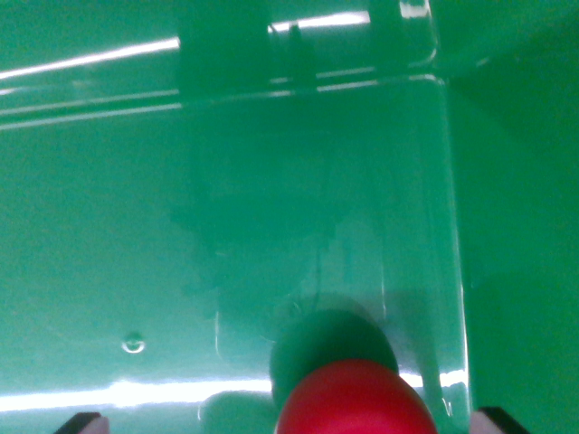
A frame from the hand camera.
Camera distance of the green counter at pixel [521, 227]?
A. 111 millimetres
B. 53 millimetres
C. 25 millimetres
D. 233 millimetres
D
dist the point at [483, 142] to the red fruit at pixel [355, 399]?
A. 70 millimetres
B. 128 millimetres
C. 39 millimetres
B
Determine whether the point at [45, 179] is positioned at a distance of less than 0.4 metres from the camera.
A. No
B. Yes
B
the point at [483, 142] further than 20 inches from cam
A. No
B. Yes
A
